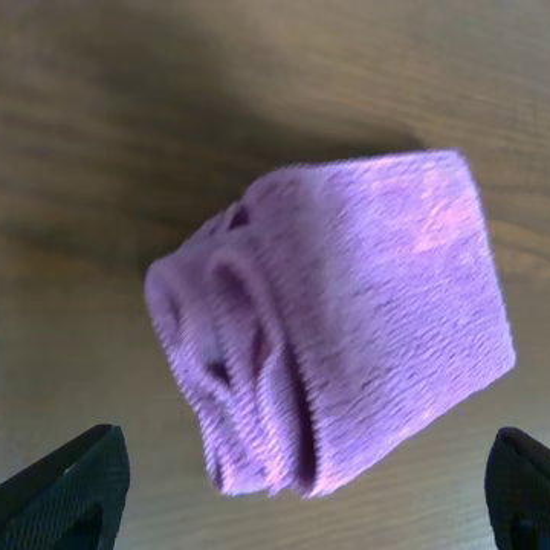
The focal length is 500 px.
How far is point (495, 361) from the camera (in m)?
0.216
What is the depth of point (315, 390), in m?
0.144
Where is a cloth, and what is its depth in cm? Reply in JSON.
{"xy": [324, 300], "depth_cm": 15.0}
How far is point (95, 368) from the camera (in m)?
0.172
